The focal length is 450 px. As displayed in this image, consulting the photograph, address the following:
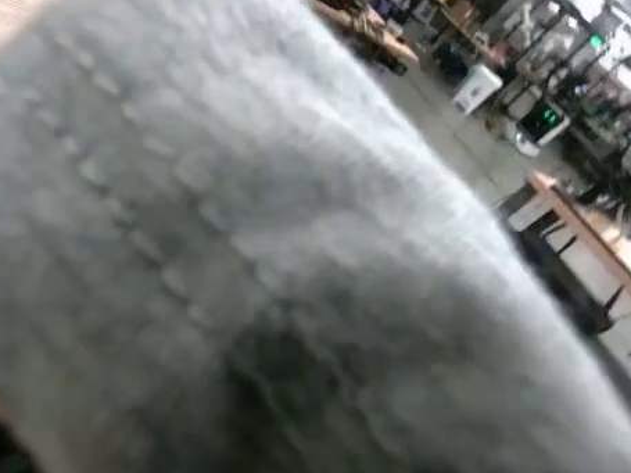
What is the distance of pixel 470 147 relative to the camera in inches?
222.78

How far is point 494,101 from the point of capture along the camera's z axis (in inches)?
269.59

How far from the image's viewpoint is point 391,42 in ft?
9.58

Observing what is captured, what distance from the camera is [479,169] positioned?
5.28m

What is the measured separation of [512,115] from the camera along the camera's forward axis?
6610mm

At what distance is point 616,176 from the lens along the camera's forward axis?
3.00m

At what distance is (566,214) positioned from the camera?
8.259 feet
